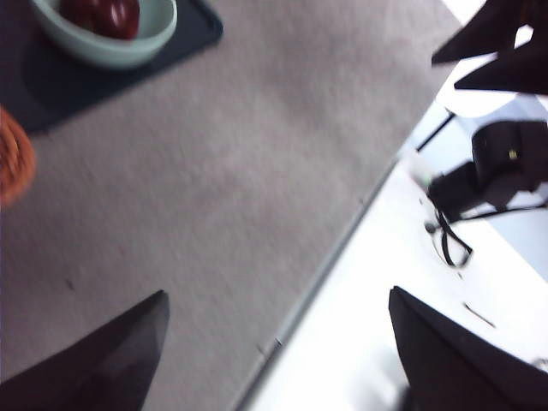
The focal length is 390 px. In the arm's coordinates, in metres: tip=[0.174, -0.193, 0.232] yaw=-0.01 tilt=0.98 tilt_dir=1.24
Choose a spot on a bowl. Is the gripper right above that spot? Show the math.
Bowl: at (104, 51)
Spot straight below the gripper: (159, 382)
Gap right in the picture ~ -0.094 m
Gap up in the picture ~ 0.237 m
Picture right, in the arm's axes = (cos(yaw), sin(yaw)) = (cos(-0.01), sin(-0.01)) = (1.000, -0.010)
Picture up, in the arm's axes = (-sin(yaw), cos(yaw)) = (0.010, 1.000)
Move = gap right * picture right + gap up * picture up = -0.094 * (1.000, -0.010) + 0.237 * (0.010, 1.000) = (-0.092, 0.238) m
Goal = tip + move = (0.174, -0.193) + (-0.092, 0.238) = (0.082, 0.045) m
Distance to move = sqrt((-0.092)**2 + 0.238**2) = 0.255 m
Lined up (within 0.02 m)? 0.255 >= 0.02, so no
